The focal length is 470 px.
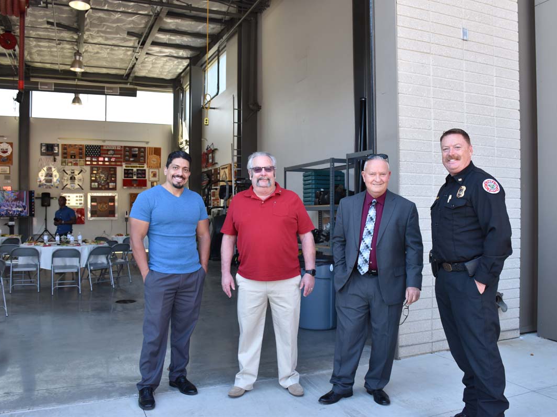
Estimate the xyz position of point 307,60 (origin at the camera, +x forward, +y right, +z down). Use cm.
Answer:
(885, 54, -280)

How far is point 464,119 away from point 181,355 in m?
3.29

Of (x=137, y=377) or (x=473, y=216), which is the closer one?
(x=473, y=216)

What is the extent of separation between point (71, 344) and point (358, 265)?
3173mm

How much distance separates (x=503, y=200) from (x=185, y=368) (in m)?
2.42

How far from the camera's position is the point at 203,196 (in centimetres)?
1417

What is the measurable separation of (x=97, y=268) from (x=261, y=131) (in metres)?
5.02

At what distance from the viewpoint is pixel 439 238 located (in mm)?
2854

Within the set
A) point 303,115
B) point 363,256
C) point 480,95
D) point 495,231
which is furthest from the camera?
point 303,115

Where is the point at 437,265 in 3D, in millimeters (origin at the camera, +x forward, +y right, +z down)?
(2909, 982, 353)

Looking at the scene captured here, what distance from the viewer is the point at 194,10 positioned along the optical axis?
419 inches

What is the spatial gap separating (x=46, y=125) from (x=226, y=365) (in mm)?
13804

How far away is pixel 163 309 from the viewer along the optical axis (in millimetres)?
3188

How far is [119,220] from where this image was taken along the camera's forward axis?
51.5ft

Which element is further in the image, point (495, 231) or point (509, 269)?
point (509, 269)

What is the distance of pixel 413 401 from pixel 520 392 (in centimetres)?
83

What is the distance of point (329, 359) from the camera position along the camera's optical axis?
4.18 m

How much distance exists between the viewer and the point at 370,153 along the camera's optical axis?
4403 mm

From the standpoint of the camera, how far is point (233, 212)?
11.0 feet

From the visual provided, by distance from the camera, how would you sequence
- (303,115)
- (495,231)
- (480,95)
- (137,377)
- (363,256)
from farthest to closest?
(303,115) → (480,95) → (137,377) → (363,256) → (495,231)

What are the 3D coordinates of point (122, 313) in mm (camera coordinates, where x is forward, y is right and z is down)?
(6167, -2061, 1382)

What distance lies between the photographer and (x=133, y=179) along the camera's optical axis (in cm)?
1589

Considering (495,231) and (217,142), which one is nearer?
(495,231)
